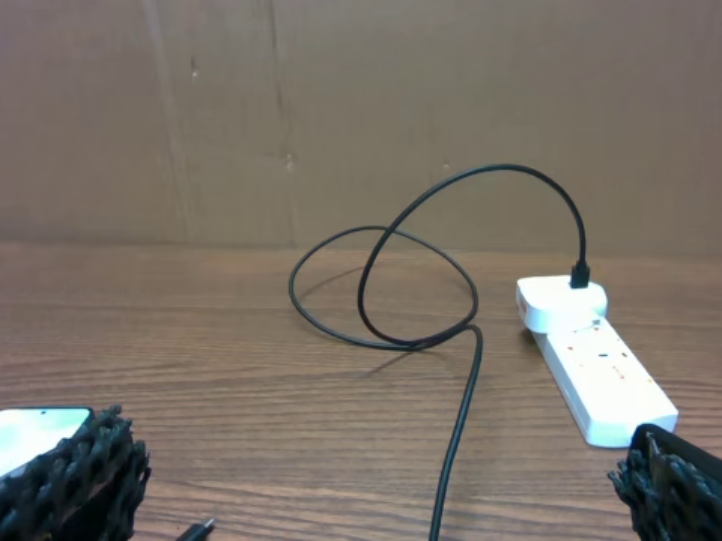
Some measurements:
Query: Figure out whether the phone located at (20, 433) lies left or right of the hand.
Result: left
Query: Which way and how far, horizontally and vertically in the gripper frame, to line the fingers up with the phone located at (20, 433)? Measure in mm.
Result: left 260 mm, down 173 mm
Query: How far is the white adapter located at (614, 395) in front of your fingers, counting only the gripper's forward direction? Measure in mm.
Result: 201 mm
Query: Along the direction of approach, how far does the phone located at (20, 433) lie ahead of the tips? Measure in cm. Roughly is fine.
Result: 18 cm
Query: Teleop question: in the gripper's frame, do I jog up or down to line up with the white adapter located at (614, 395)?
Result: down
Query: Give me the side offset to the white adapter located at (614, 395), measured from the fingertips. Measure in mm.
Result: right 155 mm
